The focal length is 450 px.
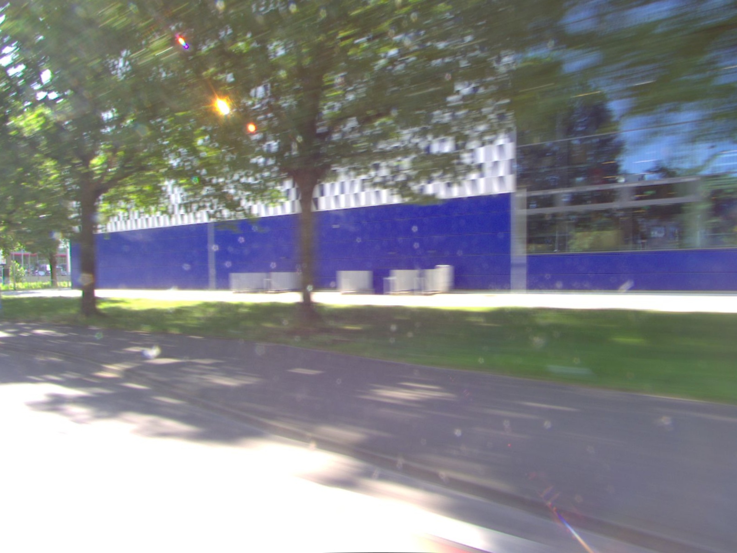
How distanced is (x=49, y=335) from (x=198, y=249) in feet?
72.9

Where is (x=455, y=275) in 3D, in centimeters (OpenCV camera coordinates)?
(464, -3, 2398)

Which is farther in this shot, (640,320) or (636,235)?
(636,235)

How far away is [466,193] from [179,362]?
60.3 feet

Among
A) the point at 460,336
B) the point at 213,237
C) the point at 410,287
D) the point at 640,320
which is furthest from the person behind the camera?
the point at 213,237

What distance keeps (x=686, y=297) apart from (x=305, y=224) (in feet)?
49.9

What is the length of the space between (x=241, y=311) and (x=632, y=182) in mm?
17541

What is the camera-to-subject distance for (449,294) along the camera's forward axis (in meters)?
22.2

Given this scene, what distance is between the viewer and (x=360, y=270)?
27.0 meters

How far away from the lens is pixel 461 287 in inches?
937

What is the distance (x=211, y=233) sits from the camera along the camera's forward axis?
33622 mm

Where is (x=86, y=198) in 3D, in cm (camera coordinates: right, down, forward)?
(-1008, -269, 1648)

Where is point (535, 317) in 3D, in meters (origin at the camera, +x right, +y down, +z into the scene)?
(4.74, 1.11, 12.68)

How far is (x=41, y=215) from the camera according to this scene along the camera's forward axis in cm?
1779

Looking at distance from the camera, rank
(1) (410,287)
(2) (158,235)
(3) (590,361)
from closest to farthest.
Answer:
(3) (590,361) → (1) (410,287) → (2) (158,235)

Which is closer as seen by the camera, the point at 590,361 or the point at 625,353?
the point at 590,361

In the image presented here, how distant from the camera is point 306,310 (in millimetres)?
11344

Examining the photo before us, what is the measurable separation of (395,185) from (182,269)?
27.1 meters

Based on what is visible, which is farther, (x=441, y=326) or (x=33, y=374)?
(x=441, y=326)

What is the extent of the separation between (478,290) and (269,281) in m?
14.5

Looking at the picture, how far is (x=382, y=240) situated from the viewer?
26234 millimetres

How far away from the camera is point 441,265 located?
24.4 metres

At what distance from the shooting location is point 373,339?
1000 cm
